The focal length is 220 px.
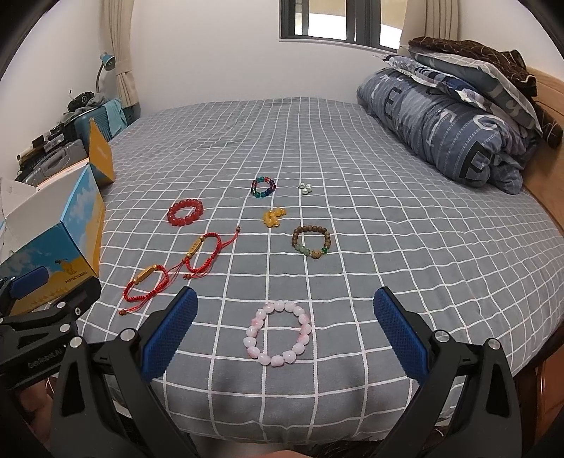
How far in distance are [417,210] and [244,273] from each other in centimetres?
33.6

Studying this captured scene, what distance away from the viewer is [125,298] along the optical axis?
8.42 inches

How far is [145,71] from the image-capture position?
88.5 cm

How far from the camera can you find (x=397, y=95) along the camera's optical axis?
0.675 metres

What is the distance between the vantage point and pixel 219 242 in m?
0.299

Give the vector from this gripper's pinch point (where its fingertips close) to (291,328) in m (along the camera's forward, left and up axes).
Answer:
(0.078, -0.003, -0.066)

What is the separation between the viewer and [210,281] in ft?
0.828

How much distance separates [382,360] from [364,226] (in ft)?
0.717

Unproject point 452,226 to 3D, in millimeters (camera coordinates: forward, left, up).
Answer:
(332, -317, 6)

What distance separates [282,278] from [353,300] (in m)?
0.089

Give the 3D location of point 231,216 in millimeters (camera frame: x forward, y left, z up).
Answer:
(352, 94, 22)

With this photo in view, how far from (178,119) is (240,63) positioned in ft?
1.571

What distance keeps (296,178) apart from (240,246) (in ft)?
0.755

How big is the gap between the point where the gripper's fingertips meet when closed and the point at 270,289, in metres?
0.126

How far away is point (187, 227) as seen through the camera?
329 mm

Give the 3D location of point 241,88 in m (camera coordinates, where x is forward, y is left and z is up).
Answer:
(1.050, 0.271, 0.820)

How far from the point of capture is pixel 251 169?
506mm

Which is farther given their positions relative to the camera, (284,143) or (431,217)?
(284,143)

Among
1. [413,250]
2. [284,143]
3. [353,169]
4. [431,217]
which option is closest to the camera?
[413,250]

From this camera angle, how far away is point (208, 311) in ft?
0.715

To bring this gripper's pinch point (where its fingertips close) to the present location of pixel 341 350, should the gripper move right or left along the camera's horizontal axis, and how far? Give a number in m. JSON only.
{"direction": "right", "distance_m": 0.052}

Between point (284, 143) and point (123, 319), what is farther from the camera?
point (284, 143)

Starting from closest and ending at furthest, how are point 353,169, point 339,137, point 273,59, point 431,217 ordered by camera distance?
point 431,217
point 353,169
point 339,137
point 273,59

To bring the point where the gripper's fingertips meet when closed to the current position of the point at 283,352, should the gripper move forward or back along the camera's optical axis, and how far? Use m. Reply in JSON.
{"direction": "forward", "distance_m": 0.056}

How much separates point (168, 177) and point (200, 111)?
2.462ft

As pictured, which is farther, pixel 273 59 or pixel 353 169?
pixel 273 59

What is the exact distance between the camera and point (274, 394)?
0.152 meters
